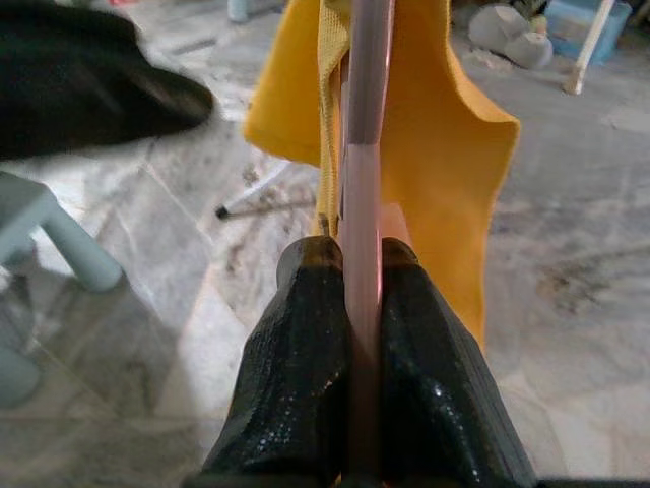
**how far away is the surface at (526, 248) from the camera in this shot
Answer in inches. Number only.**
41.2

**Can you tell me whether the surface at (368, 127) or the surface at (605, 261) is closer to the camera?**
surface at (368, 127)

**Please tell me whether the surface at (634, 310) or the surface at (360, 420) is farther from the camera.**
surface at (634, 310)

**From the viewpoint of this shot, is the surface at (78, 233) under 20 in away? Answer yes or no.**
no

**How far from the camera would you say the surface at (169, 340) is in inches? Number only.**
33.9

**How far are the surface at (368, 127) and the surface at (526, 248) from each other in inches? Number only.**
43.1

